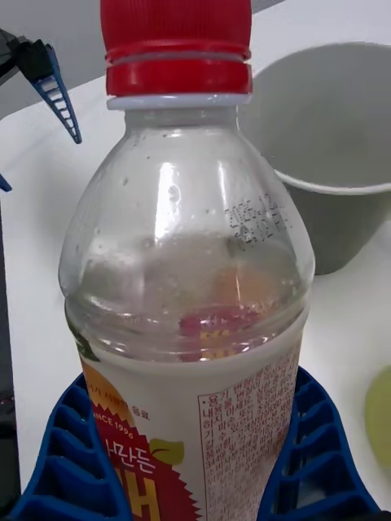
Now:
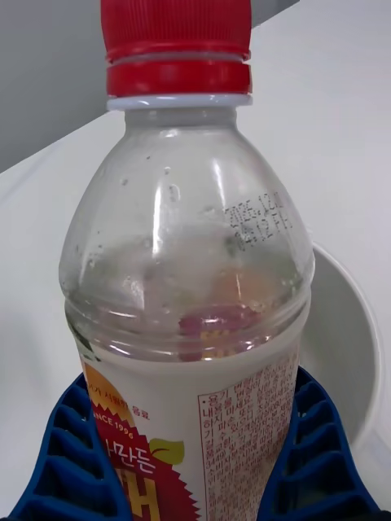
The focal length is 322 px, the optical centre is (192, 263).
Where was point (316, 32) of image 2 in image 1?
out of view
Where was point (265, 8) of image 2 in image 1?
out of view
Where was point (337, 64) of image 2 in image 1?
out of view
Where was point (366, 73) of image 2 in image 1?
out of view
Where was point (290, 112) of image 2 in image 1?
[374, 41]
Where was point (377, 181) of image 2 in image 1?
out of view
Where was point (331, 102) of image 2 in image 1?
out of view
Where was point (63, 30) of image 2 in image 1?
out of view
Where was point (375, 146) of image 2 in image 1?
out of view
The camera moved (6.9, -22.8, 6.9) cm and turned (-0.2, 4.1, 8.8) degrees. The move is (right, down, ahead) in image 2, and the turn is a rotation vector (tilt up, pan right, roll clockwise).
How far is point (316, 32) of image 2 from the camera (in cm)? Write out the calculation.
Same point in image 1: out of view, so can't triangulate
Estimated depth ≈ 72.7 cm
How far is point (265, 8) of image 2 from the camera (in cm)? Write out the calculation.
Same point in image 1: out of view, so can't triangulate
Estimated depth ≈ 86.5 cm
